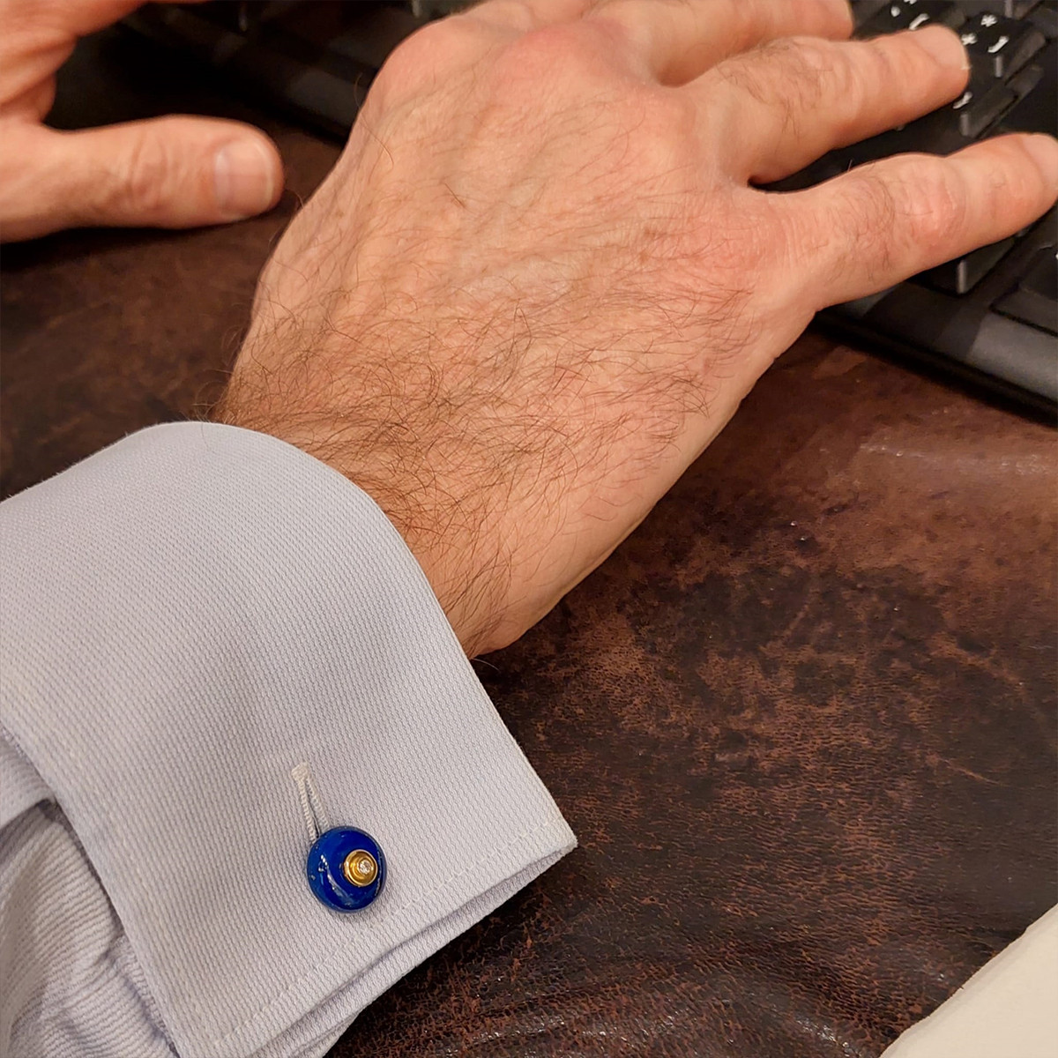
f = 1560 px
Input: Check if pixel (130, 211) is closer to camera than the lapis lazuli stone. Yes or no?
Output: No
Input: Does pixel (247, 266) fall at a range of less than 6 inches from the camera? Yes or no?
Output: No
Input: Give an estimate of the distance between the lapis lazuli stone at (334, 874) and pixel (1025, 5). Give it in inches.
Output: 9.3
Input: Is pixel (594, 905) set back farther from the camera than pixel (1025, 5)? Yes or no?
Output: No
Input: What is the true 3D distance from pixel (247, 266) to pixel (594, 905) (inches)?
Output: 6.7
